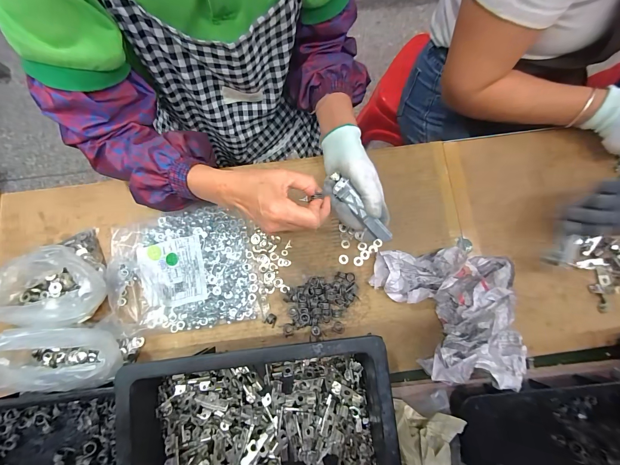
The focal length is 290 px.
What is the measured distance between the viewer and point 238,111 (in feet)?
1.53

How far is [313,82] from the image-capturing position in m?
0.43

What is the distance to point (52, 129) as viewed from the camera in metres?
1.26

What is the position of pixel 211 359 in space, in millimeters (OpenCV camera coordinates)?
(-117, 150, 337)

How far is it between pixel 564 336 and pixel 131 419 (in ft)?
2.01

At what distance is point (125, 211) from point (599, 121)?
2.465 feet

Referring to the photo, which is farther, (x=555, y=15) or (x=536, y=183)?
(x=536, y=183)

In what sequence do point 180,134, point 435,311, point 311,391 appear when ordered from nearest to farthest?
1. point 180,134
2. point 311,391
3. point 435,311

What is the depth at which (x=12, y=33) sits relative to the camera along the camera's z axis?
28.0 centimetres

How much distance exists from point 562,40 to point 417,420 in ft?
1.90

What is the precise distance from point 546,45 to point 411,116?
0.26 meters

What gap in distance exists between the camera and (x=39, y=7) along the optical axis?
268 mm

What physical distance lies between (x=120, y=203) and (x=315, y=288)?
0.35 metres

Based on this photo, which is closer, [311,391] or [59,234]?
[311,391]

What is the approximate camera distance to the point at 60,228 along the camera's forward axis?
462 mm

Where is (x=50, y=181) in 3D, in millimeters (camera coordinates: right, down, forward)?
(-1071, -212, 1175)

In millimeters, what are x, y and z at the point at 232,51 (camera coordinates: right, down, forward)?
(-90, -209, 329)

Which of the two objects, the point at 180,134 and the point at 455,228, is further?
the point at 455,228

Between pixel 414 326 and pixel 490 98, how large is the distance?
15.61 inches

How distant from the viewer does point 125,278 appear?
0.44 m

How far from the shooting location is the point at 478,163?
1.618 ft

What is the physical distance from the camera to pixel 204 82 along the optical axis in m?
0.40

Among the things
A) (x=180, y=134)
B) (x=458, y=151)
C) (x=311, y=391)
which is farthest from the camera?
(x=458, y=151)
